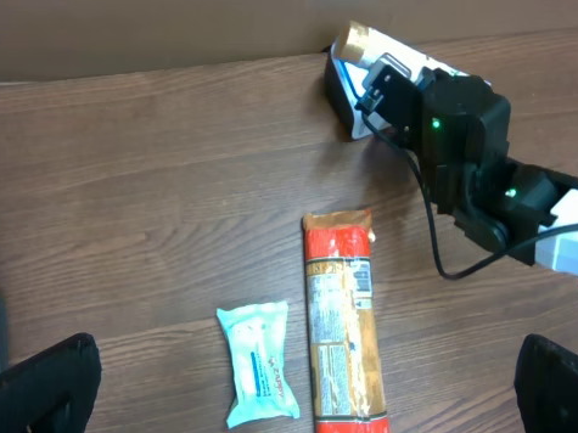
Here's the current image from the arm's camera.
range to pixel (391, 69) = 0.417 meters
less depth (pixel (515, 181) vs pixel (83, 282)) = Pixel (515, 181)
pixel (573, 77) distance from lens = 0.673 meters
